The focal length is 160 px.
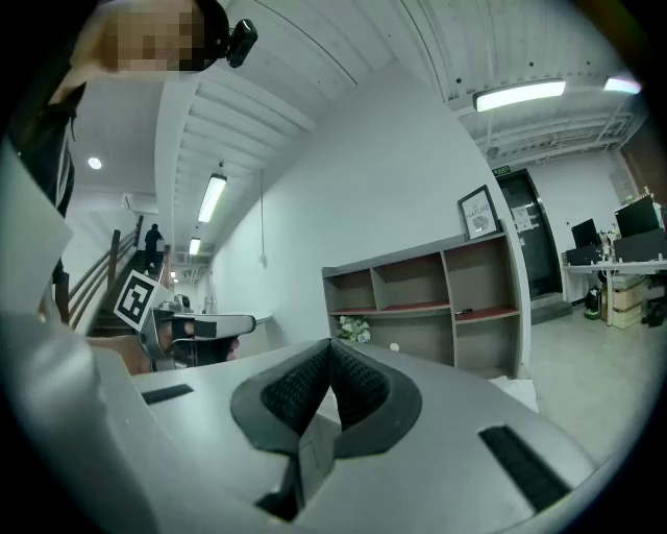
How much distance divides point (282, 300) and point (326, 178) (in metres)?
1.109

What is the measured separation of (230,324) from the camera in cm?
17.4

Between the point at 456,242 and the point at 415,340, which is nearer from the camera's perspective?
the point at 456,242

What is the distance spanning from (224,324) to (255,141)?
2085mm

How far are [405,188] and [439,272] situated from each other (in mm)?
461

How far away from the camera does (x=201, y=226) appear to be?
107.74 inches

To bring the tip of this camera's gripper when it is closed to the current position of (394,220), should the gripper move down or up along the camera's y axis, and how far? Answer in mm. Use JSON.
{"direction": "up", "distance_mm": 279}

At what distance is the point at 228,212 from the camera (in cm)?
260.7

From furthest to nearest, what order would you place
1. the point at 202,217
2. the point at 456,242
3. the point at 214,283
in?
the point at 214,283 → the point at 202,217 → the point at 456,242

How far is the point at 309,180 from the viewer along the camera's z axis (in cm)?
123.6

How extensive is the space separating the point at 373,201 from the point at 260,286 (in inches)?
59.20

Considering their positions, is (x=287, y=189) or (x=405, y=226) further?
(x=287, y=189)

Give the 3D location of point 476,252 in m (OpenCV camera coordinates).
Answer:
(0.601, -0.045, 0.534)

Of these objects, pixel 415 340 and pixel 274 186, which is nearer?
pixel 415 340

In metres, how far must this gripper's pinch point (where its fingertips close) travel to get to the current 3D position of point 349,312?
0.718

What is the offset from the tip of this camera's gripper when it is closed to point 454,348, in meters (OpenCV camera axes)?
(0.465, 0.273, 0.366)

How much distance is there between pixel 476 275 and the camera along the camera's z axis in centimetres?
53.2

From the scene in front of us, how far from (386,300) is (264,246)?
4.717 feet

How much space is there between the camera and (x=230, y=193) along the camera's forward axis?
7.043 feet

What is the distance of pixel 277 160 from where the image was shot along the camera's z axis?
5.359 feet

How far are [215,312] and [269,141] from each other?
4087 mm

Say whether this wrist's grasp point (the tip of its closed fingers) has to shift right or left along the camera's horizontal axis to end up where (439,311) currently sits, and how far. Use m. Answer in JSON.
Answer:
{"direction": "right", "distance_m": 0.479}

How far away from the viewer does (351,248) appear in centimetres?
94.4

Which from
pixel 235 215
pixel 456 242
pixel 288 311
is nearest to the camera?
pixel 456 242

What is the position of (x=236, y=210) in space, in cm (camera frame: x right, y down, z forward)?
(-177.3, -95.9, 247.4)

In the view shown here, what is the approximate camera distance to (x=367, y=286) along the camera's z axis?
0.863 m

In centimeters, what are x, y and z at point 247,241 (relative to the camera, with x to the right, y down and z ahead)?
(-120.7, -30.6, 200.0)
